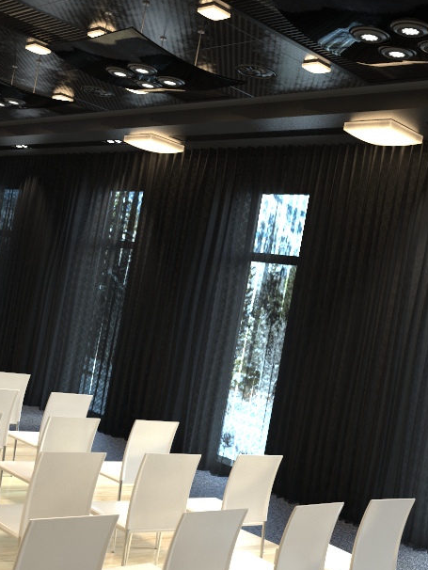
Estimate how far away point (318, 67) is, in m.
6.39
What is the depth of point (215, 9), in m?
5.62
